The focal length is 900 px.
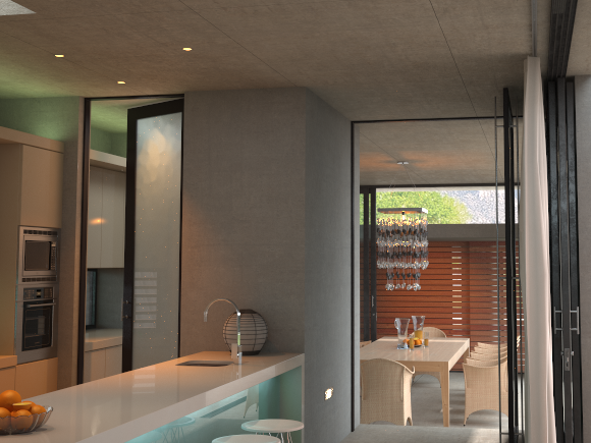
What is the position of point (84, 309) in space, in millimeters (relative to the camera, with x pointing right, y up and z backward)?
(-1727, -713, -7530)

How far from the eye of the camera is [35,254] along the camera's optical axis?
7089 millimetres

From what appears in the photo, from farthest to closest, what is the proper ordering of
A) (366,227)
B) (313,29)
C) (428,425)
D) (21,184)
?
(366,227) → (428,425) → (21,184) → (313,29)

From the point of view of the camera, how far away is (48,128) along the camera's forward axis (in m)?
7.53

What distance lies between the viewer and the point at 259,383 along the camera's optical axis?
5781 mm

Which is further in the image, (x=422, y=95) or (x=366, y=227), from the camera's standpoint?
(x=366, y=227)

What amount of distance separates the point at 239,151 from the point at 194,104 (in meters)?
0.55

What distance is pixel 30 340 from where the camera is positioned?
7.03m

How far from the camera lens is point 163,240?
7611 millimetres

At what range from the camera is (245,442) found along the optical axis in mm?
5002

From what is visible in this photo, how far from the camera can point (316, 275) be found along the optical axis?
23.8 feet

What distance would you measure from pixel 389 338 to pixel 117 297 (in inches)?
199

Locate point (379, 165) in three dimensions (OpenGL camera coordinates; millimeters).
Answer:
(1190, 794, -12661)

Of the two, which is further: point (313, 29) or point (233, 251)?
point (233, 251)

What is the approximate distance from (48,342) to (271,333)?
5.91 feet

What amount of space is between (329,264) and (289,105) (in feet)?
4.93

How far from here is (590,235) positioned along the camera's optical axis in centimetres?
637

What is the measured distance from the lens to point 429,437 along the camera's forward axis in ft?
27.0

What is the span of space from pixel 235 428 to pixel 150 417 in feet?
5.72

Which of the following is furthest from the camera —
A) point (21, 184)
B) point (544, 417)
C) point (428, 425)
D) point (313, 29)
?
point (428, 425)

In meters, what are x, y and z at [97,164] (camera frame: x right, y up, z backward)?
(-1.82, 0.53, -8.37)

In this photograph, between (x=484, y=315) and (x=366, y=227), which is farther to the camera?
(x=484, y=315)

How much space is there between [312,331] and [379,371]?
2.77 m
